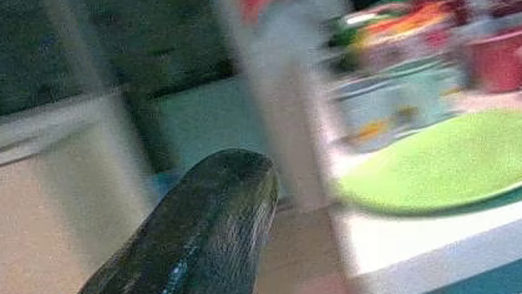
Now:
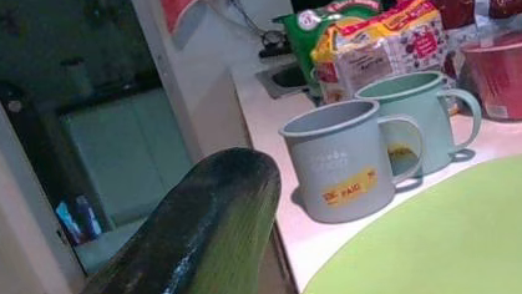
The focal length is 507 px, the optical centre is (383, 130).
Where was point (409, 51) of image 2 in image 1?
[425, 43]
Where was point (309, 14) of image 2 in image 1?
[354, 16]
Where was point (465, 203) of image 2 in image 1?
[444, 140]
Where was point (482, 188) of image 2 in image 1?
[456, 131]
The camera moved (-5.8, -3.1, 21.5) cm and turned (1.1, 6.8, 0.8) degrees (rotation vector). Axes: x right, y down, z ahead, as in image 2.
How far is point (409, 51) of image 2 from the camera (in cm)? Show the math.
Same point in image 1: (425, 43)
Lens distortion: small
Corrected for the turn = (425, 43) rotated by (-1.1, -6.8, -0.8) degrees = (364, 53)
Parallax in x = 364 − 409 = -45 px
Pixels from centre = 364 − 383 = -19 px
Depth = (focal length × move right − pixels from centre × move ahead) / parallax = (507 × (-5.8) − (-19) × 21.5) / (-45) = (-2940.6 − (-408.5)) / (-45) = -2532.1 / (-45) = 56.3 cm
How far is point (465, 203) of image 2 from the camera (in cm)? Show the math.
Same point in image 1: (444, 140)
Lens distortion: small
Corrected for the turn = (444, 140) rotated by (-1.1, -6.8, -0.8) degrees = (384, 149)
Parallax in x = 384 − 465 = -81 px
Pixels from centre = 384 − 383 = 1 px
Depth = (focal length × move right − pixels from centre × move ahead) / parallax = (507 × (-5.8) − 1 × 21.5) / (-81) = (-2940.6 − 21.5) / (-81) = -2962.1 / (-81) = 36.6 cm
